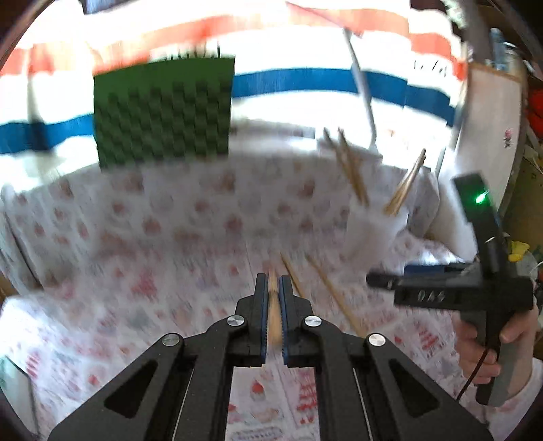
Seen from the camera, pixel (406, 129) lies further off than pixel (268, 179) by about two inches.
As the crow flies, pixel (181, 246) to pixel (366, 161) is fourteen inches.
Measured from the camera, pixel (287, 405) is five inches away.
Between pixel (107, 148) and pixel (406, 129), the distance is twenty-two inches.
